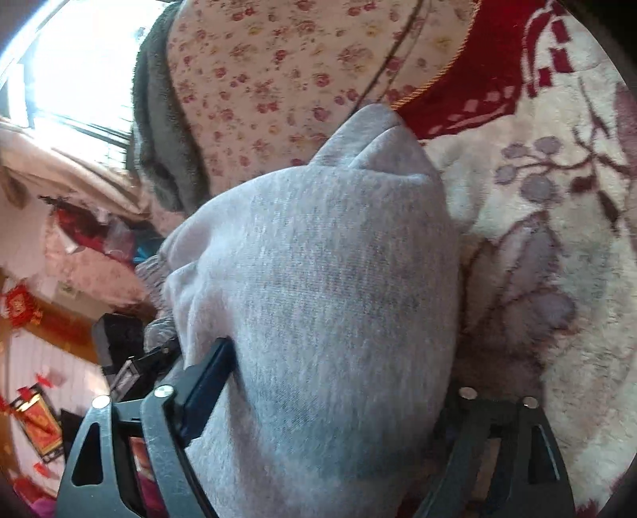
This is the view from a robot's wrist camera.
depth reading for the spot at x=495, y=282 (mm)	112
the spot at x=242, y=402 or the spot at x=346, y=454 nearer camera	spot at x=346, y=454
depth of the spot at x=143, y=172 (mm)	577
